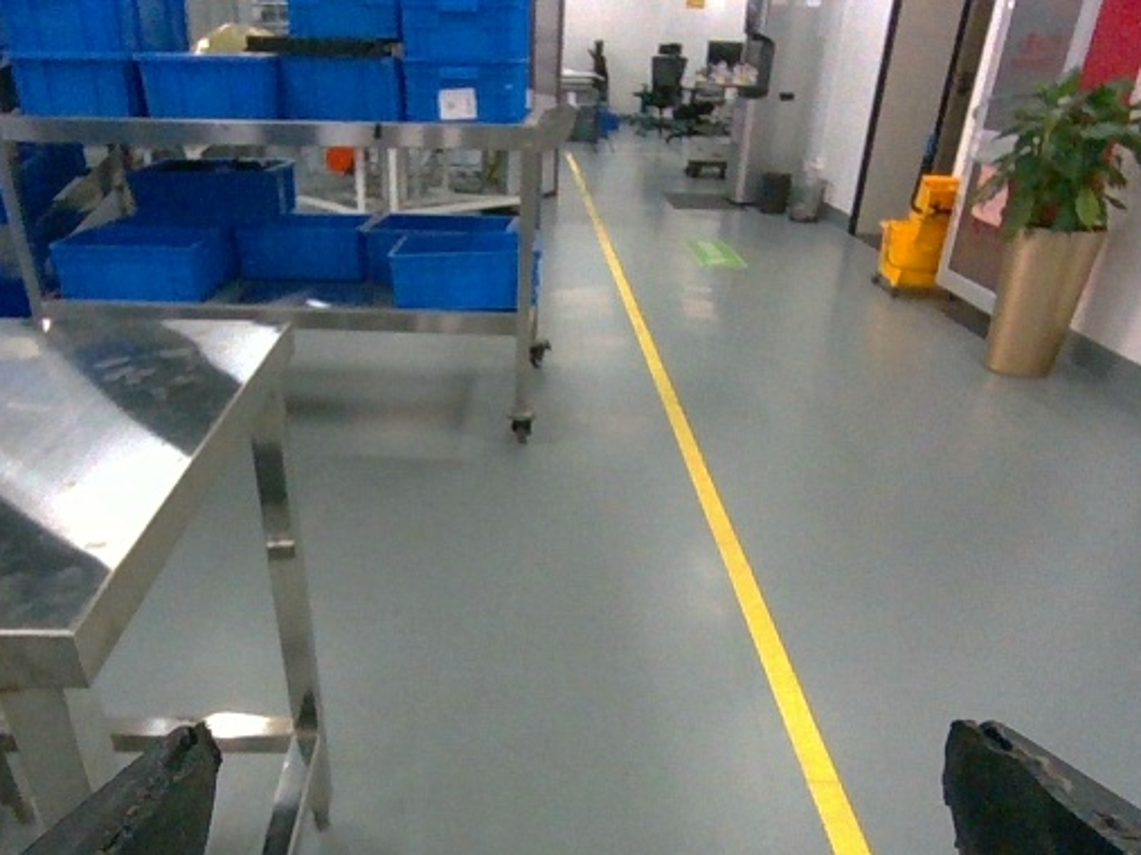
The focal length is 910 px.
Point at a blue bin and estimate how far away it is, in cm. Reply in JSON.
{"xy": [176, 73], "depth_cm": 238.5}
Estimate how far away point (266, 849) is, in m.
1.109
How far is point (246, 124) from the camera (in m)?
2.416
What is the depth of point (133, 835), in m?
0.080
